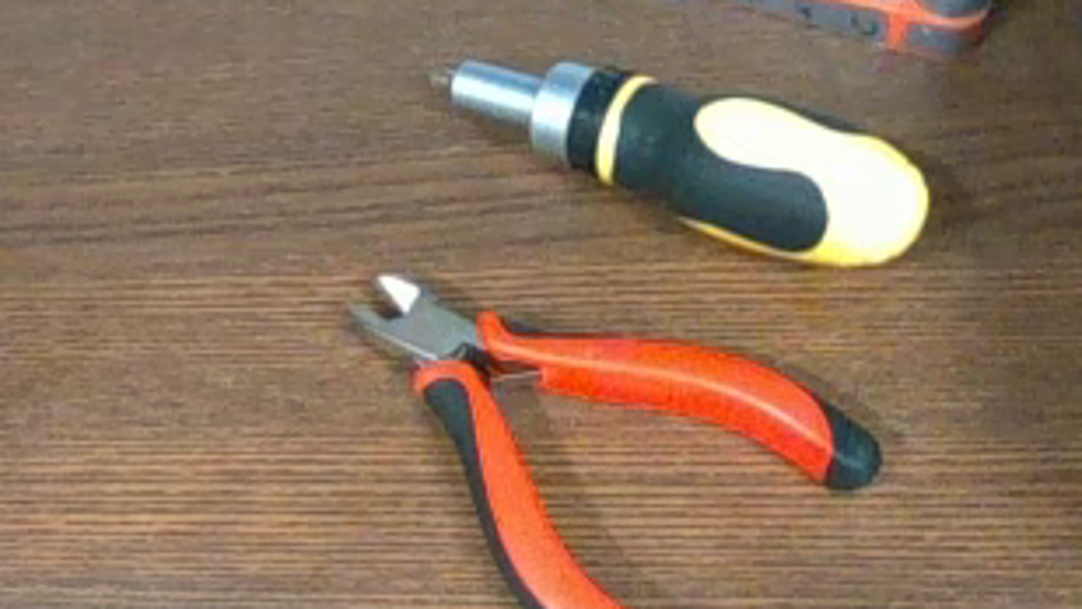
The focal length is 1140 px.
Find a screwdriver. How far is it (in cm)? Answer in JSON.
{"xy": [775, 180], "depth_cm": 22.7}
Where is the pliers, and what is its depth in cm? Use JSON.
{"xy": [674, 376], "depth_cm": 22.3}
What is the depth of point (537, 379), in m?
0.23
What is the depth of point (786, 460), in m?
0.22
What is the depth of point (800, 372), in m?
0.23
